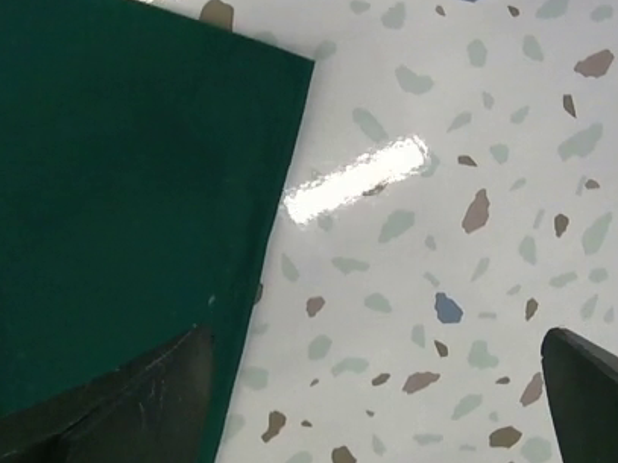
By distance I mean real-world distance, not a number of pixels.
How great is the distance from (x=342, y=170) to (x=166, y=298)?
9.8 cm

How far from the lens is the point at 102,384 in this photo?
109mm

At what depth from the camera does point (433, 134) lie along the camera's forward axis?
27.4 cm

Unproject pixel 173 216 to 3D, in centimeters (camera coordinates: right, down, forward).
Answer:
(-5.7, -0.6, 26.6)

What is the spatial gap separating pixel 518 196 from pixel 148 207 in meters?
0.17

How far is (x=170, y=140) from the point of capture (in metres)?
0.26

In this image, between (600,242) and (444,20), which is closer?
(444,20)

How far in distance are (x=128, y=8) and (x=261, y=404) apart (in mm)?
188

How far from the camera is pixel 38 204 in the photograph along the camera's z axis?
25.6 centimetres

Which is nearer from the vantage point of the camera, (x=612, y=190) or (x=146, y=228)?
(x=146, y=228)

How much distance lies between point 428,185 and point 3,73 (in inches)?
7.02

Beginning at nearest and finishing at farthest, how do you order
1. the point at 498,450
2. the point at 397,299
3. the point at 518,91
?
the point at 518,91
the point at 397,299
the point at 498,450

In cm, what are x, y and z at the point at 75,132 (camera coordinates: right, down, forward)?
(-9.1, -3.8, 25.0)

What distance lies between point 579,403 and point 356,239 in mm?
174

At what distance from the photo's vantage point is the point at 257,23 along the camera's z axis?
24.9 centimetres

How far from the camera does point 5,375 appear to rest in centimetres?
27.6

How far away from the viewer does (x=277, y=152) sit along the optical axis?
26.5 cm

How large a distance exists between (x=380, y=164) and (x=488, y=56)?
0.225ft

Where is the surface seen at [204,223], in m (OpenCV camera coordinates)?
(-0.045, -0.003, 0.269)

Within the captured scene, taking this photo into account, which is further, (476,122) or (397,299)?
(397,299)

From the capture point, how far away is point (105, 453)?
9.4cm

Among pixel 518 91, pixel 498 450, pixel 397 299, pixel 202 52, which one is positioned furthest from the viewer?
pixel 498 450

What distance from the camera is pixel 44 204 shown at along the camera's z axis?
0.840 ft
